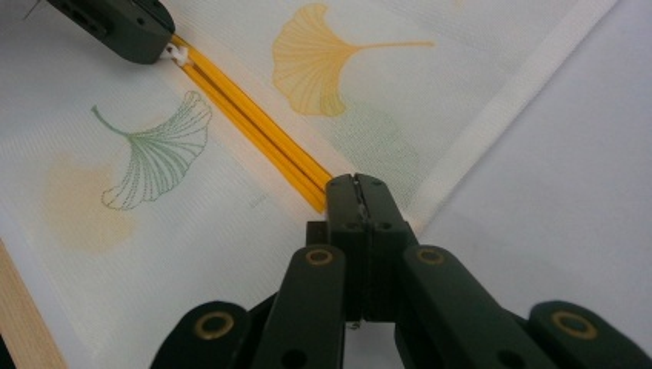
Please give distance of the spot at column 546, row 225 from the spot at column 19, row 180. I need it in millimetres. Answer in JSON.
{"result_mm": 208}
Please give distance of the spot at column 156, row 251 from the spot at column 489, row 49. I need it in millimetres. Answer in JSON.
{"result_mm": 148}
Please give distance of the spot at column 535, row 69 from the spot at column 562, row 263. I need it in millimetres. Answer in JSON.
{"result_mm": 70}
